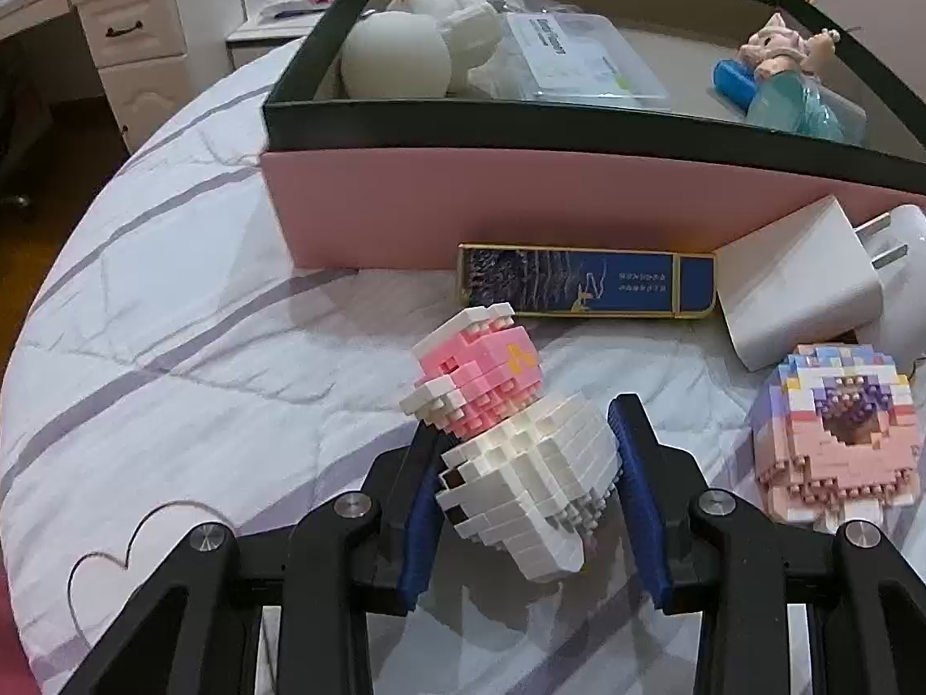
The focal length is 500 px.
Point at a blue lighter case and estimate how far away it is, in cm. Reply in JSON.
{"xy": [582, 279], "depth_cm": 14.1}
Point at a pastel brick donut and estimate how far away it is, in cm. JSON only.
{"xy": [837, 429], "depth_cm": 10.9}
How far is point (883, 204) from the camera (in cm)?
14.3
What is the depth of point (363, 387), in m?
0.125
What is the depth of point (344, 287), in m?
0.145
